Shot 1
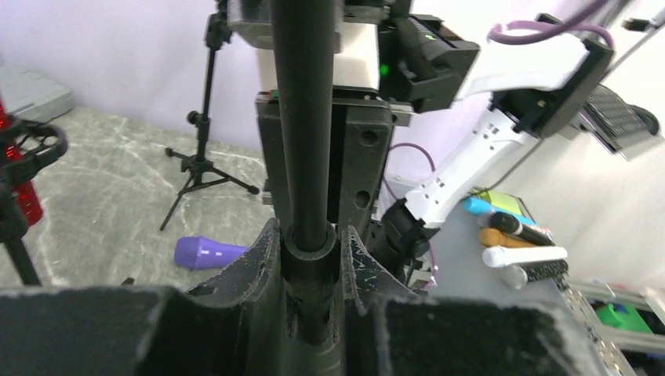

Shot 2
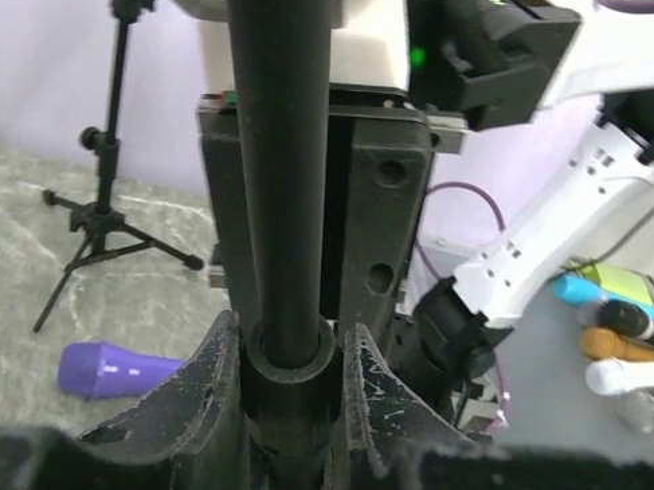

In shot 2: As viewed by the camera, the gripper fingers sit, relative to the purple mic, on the right.
